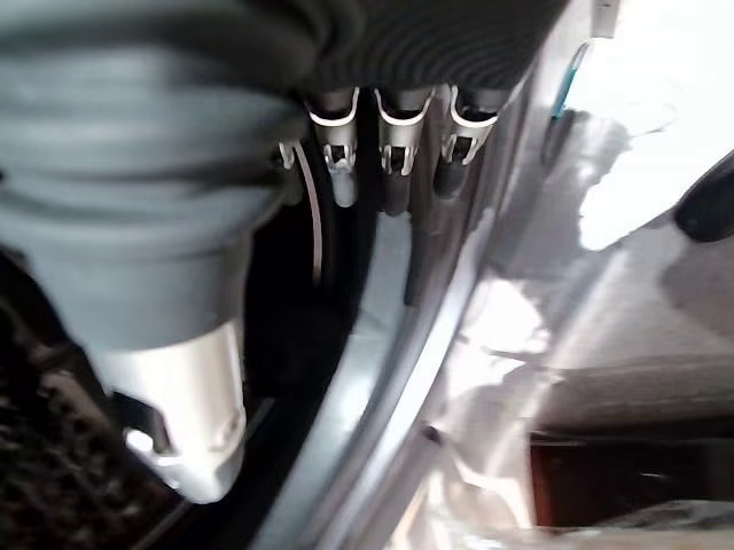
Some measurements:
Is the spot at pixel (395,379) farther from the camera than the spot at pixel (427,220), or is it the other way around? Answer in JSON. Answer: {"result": "spot at pixel (395,379)"}
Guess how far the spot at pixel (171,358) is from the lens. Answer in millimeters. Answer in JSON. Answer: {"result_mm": 66}
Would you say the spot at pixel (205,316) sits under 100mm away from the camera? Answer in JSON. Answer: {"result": true}
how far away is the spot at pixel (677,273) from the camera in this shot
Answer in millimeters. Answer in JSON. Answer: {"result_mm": 417}
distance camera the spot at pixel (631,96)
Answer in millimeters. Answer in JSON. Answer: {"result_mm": 400}
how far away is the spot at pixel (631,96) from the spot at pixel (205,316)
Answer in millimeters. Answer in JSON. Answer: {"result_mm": 526}
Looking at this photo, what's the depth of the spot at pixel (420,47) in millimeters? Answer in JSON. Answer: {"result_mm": 66}
